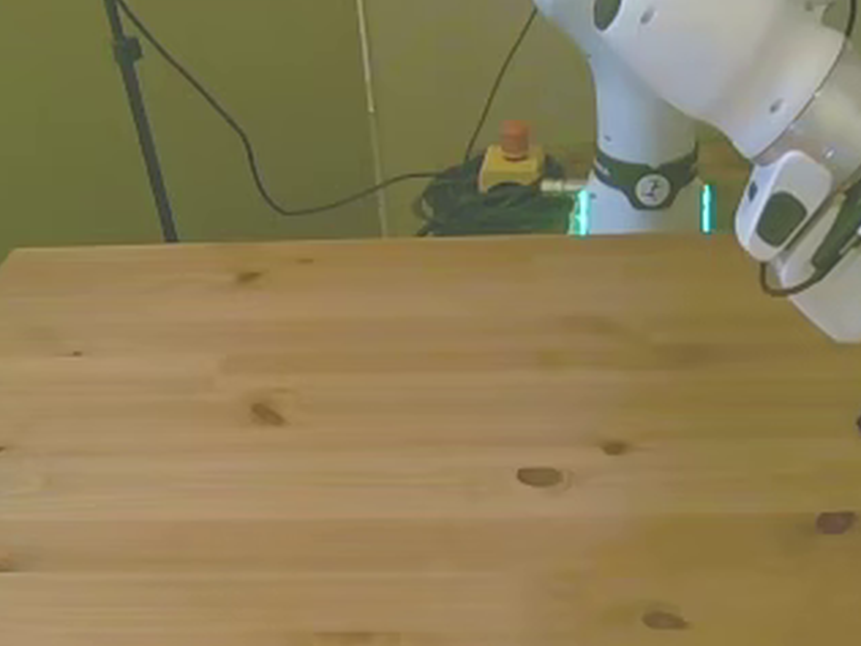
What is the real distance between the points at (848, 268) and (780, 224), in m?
0.05
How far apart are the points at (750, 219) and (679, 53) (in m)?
0.11
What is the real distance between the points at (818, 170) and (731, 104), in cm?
6.1
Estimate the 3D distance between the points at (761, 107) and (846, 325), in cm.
14.7
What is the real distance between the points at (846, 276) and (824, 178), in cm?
7.0
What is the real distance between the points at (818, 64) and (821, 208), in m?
0.08
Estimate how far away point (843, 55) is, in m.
0.59
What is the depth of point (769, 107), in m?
0.59
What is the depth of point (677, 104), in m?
0.61
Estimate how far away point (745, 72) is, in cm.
58.4
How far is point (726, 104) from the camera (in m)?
0.60
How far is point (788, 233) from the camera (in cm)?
61.9
